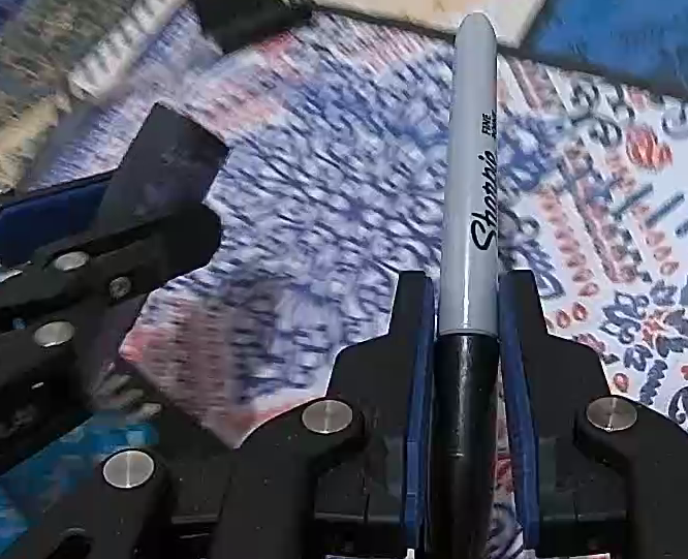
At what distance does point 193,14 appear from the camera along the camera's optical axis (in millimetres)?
298

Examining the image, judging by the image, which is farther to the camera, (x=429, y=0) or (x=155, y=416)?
(x=429, y=0)

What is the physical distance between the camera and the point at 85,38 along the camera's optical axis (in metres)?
0.345

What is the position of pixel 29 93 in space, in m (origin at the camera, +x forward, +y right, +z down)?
(0.345, -0.196, -0.101)

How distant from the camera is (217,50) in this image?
0.279 metres

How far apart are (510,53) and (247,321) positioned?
133 millimetres

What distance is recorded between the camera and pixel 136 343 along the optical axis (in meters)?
0.232

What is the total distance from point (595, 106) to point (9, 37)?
40.8 centimetres

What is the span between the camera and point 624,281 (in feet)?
0.556

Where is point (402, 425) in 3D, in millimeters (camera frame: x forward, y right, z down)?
(84, 7, 20)

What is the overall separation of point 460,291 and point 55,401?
76 millimetres

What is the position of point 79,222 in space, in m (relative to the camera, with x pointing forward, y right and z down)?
(0.170, -0.075, -0.013)

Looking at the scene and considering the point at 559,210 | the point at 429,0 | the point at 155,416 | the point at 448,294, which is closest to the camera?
the point at 448,294

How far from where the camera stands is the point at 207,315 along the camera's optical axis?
22.4 cm

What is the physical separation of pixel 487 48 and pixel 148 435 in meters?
0.169

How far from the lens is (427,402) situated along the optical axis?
90 millimetres

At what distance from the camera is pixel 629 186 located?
0.584 ft

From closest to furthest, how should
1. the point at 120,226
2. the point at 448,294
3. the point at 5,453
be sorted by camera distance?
1. the point at 5,453
2. the point at 448,294
3. the point at 120,226

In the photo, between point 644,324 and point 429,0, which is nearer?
point 644,324

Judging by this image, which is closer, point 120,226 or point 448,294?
point 448,294

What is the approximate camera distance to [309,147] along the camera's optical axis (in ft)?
0.766

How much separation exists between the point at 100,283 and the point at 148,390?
4.00 inches

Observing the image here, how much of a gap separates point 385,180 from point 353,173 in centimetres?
1.3
